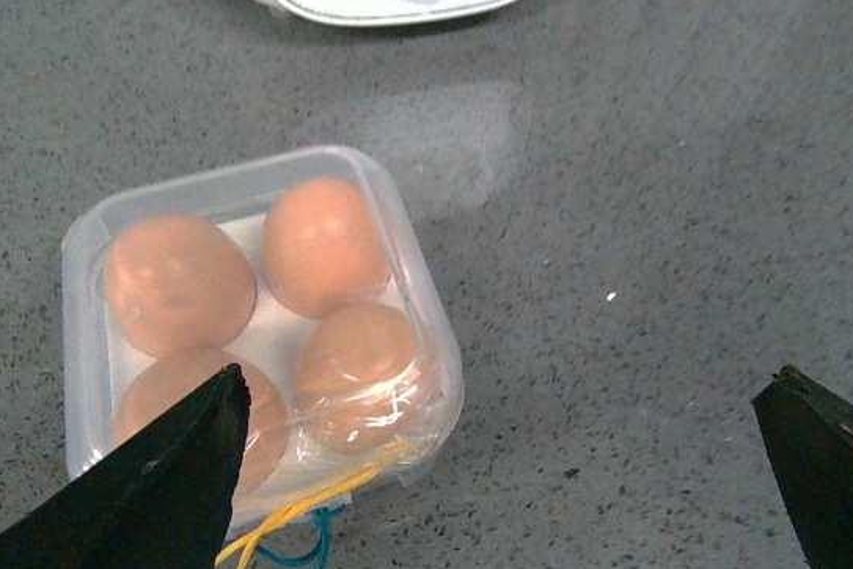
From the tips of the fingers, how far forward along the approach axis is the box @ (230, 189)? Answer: 9.8 cm
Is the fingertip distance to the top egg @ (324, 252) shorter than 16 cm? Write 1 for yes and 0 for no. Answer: 1
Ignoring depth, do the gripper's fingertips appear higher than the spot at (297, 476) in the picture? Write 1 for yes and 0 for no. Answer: 1
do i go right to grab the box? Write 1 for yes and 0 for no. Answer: 0
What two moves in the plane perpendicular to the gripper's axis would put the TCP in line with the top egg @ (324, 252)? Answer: left 4.4 cm, down 2.0 cm
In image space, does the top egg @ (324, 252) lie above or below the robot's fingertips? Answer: above
